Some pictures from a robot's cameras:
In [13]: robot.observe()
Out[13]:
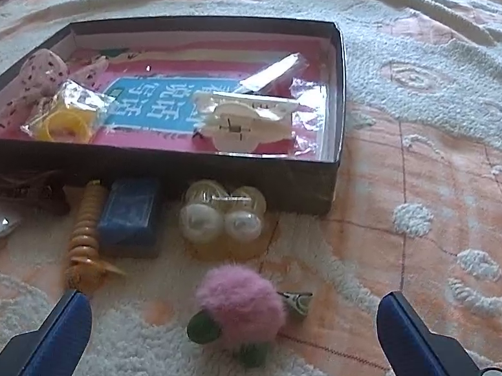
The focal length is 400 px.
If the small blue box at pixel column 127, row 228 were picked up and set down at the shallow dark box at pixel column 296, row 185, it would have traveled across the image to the right.
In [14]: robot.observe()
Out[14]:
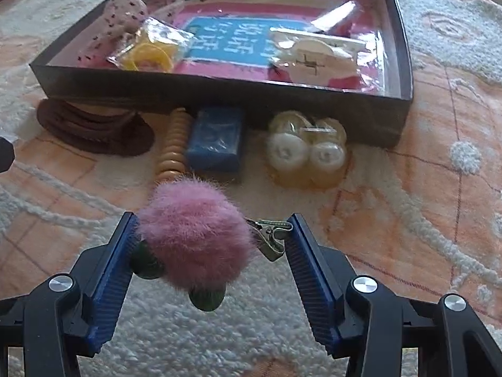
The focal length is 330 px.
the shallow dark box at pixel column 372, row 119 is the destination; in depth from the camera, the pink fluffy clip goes farther
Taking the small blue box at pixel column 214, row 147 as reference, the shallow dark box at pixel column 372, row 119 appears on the right side in the photo.
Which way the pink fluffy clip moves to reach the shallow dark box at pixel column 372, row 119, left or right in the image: right.
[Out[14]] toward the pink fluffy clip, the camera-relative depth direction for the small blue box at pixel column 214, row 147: closer
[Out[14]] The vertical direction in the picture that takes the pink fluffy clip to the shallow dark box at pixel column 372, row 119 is up.
